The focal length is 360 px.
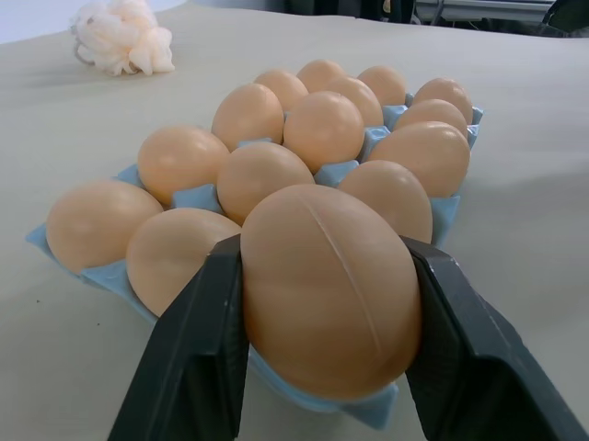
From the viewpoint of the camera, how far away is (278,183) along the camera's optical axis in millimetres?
142

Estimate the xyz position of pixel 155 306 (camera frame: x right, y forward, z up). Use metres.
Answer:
(-0.042, 0.110, -0.026)

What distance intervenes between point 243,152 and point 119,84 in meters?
0.314

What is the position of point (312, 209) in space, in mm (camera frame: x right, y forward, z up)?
(4, 76, 3)

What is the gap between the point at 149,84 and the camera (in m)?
0.386

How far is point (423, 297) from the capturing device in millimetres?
73

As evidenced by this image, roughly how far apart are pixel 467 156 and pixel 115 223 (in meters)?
0.154

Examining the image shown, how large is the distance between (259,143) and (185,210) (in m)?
0.054

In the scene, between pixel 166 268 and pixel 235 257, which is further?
pixel 166 268

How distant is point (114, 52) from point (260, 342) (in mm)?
403

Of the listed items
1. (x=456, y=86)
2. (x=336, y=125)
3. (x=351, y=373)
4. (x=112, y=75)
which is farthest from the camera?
(x=112, y=75)

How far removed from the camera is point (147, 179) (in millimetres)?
155

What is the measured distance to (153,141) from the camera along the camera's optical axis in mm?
156

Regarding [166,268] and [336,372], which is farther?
[166,268]

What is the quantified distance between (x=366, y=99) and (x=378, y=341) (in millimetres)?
164

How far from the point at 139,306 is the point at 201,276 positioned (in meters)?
0.056

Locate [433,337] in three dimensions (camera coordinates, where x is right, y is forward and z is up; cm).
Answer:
(2.6, 6.8, -2.2)

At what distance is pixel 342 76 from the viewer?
25.3 centimetres

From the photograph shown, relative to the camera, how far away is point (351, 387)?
0.068 metres

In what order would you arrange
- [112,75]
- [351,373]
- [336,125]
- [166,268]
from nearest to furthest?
[351,373]
[166,268]
[336,125]
[112,75]

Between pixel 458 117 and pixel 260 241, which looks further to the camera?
pixel 458 117

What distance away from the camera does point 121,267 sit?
0.400 ft

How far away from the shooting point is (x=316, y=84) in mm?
242
